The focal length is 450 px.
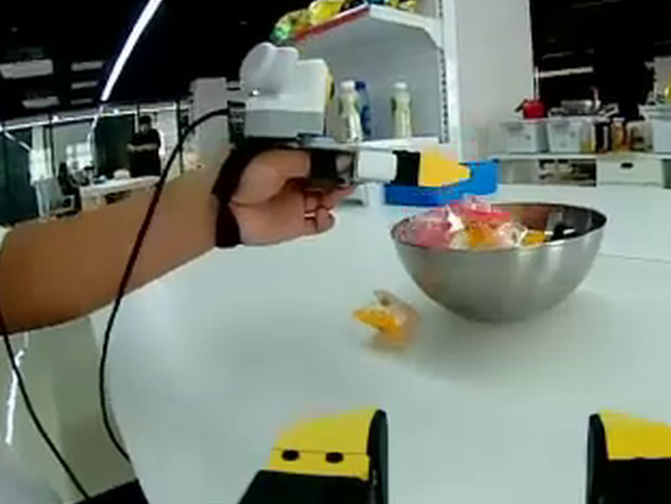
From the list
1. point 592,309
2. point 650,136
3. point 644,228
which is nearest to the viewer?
point 592,309

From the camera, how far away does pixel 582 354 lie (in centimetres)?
30.4

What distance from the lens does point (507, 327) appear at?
38.1 cm

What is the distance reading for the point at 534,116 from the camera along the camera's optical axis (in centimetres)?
268.9

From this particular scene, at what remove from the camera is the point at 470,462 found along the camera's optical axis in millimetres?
225

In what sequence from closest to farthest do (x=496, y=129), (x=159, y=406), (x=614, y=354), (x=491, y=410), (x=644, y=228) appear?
(x=491, y=410) < (x=614, y=354) < (x=159, y=406) < (x=644, y=228) < (x=496, y=129)

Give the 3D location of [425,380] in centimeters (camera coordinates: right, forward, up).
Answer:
(6.2, 32.3, -9.6)

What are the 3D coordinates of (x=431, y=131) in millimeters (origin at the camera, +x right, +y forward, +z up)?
(290, 1338, 370)

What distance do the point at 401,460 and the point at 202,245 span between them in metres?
0.212

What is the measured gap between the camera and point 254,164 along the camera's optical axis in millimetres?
336

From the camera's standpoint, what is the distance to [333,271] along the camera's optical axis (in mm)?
643

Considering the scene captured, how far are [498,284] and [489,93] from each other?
3185 mm

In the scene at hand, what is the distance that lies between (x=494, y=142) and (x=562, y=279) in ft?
9.594

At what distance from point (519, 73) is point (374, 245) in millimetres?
3200

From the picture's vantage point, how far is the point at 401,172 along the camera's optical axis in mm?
340

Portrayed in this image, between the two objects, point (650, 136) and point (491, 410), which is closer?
point (491, 410)

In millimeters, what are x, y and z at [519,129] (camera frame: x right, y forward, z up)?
(1202, 2734, 815)

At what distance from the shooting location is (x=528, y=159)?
8.928 ft

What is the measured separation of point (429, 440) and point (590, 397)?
0.109m

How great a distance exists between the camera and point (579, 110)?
7.965 ft

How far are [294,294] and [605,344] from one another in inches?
14.31

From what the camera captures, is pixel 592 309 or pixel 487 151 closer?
pixel 592 309

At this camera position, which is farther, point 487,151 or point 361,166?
point 487,151
